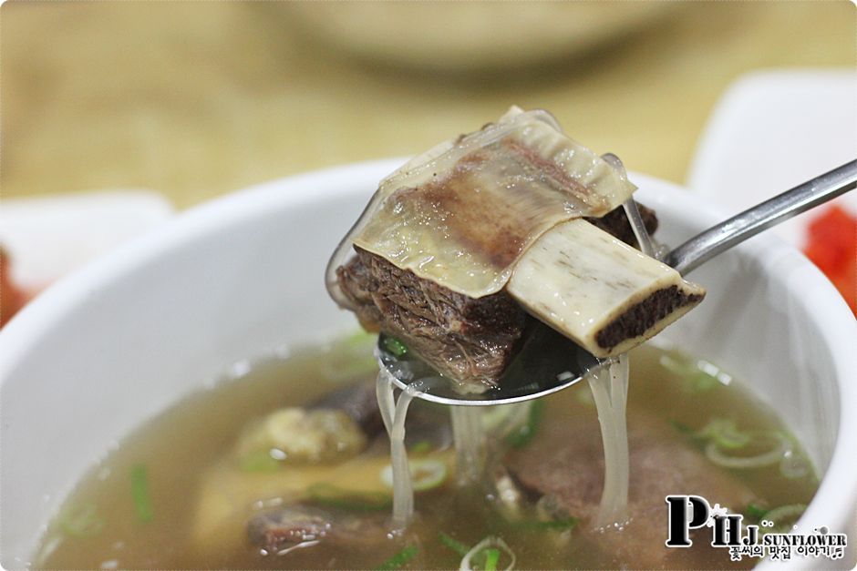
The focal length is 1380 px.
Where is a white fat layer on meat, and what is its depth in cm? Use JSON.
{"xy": [500, 203], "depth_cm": 25.7}
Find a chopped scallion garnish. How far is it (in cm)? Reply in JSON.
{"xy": [141, 494], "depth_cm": 30.1}
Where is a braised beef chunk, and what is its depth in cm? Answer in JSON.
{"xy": [449, 311], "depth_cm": 25.0}
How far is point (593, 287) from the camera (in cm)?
24.0
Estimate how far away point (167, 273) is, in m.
0.301
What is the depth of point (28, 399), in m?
0.277
